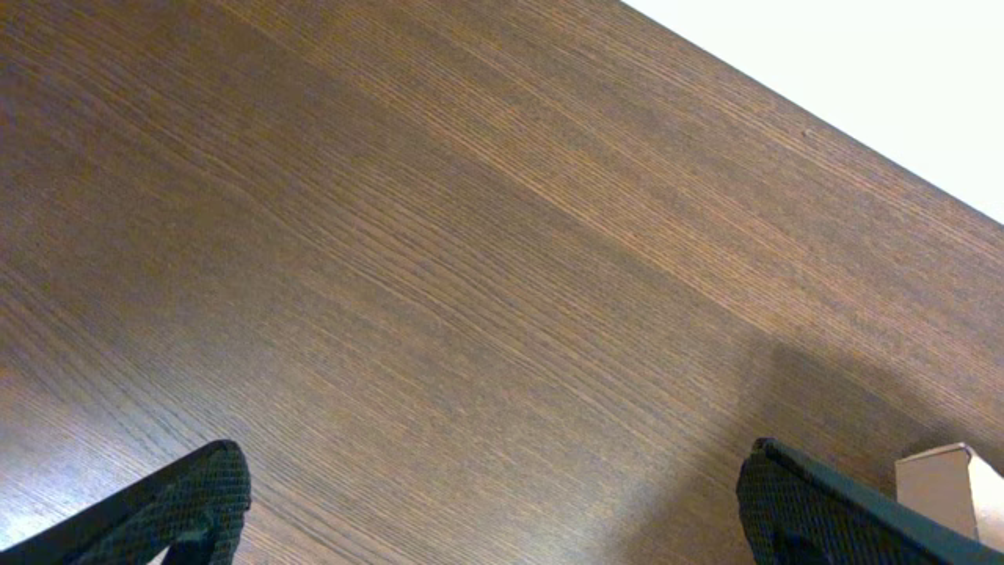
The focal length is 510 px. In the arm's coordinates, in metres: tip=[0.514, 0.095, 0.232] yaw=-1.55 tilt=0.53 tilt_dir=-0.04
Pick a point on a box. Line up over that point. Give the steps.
Box: at (949, 487)
Spot straight below the gripper: (489, 360)
Gap right in the image ≈ 0.286 m
Gap up in the image ≈ -0.073 m
Image right, in the arm's axes = (cos(yaw), sin(yaw)) = (cos(-1.55), sin(-1.55)) = (0.021, -1.000)
Image up, in the arm's axes = (-sin(yaw), cos(yaw)) = (1.000, 0.021)
Move = gap right × image right + gap up × image up = 0.286 × (0.021, -1.000) + (-0.073) × (1.000, 0.021) = (-0.067, -0.288) m
Goal = tip + move = (0.514, 0.095) + (-0.067, -0.288) = (0.447, -0.193) m
Length of the move = √((-0.067)² + (-0.288)²) = 0.296 m
Lined up to begin with (within 0.02 m)? 0.296 ≥ 0.02, so no
